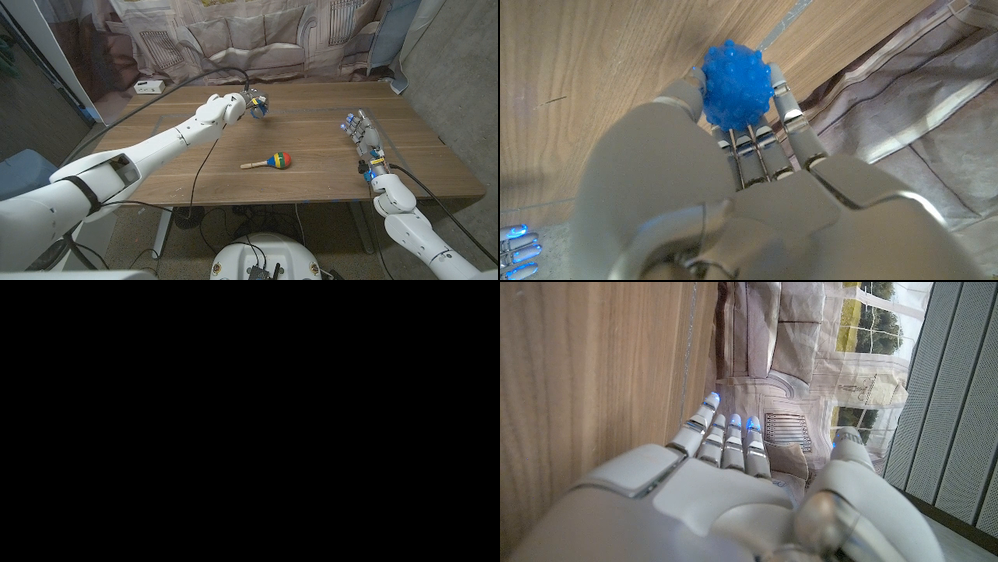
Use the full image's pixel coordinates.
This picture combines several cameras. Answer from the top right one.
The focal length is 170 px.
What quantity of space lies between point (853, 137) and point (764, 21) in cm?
31.2

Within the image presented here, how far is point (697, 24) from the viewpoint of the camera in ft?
0.620

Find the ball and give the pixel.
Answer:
(735, 85)

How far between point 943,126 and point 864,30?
22.5 centimetres

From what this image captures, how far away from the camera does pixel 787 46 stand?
277mm

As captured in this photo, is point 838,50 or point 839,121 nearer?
point 838,50

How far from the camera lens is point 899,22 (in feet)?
1.147

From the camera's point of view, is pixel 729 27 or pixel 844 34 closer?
pixel 729 27

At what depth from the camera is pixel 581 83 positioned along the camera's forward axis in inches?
7.69

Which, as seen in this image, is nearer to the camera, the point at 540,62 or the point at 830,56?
the point at 540,62

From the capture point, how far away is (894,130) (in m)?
0.369

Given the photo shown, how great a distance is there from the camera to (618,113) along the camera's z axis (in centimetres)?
25.5

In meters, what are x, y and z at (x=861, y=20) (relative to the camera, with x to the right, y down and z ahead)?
(0.197, -0.192, 0.295)

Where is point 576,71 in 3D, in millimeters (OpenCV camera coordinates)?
(-176, -69, 182)

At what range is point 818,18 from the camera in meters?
0.253

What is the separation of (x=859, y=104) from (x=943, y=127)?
0.475ft

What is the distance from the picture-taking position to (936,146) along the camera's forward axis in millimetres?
337

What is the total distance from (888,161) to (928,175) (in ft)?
0.220
